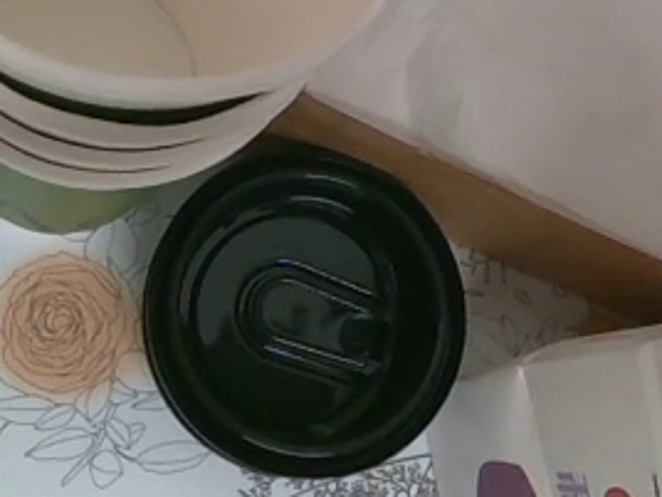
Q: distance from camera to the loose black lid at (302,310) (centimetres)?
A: I'd say 28.6cm.
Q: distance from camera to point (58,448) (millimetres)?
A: About 271mm.
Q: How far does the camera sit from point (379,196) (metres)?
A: I'd estimate 0.283m.
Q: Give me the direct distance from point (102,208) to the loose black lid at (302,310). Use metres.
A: It's about 0.070m.
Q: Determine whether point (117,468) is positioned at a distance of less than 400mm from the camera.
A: Yes
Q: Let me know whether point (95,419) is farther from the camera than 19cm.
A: Yes
